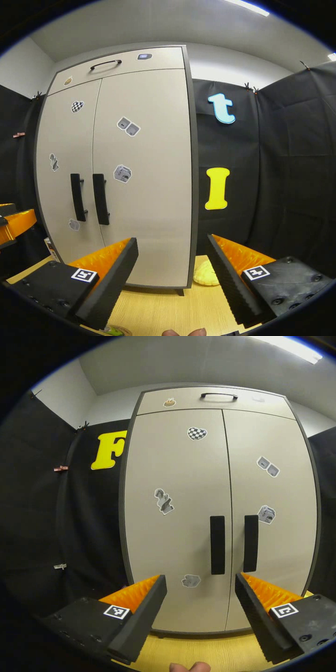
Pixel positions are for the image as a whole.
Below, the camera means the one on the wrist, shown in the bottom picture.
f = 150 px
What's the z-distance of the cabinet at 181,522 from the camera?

0.309 m

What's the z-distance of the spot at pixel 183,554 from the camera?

0.303 m

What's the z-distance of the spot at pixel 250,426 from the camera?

0.298 m

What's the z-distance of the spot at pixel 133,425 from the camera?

0.373 m

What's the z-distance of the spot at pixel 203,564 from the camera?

0.293 m

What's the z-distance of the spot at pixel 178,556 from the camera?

0.306 m

